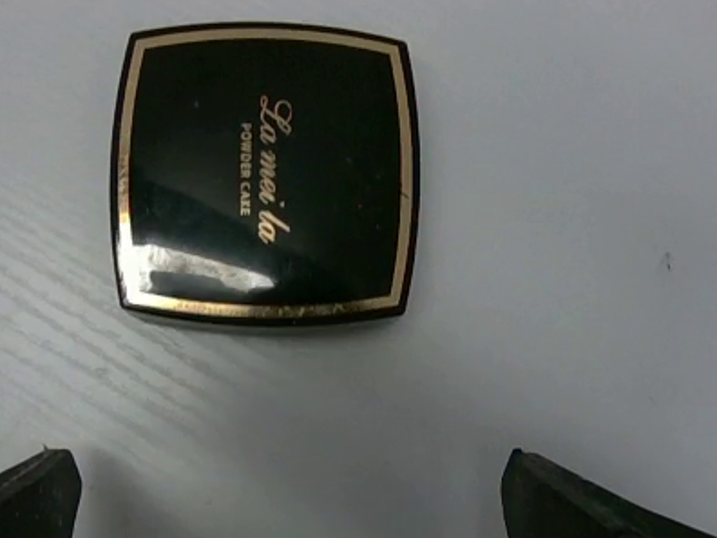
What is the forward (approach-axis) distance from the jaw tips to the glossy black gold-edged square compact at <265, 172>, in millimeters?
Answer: Looks like 46 mm.
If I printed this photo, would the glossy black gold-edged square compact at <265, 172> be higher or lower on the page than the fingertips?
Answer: The glossy black gold-edged square compact at <265, 172> is higher in the photo.
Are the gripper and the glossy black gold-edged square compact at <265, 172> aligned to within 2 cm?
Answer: No.
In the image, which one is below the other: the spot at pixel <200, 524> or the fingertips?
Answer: The spot at pixel <200, 524> appears below the fingertips in the image.
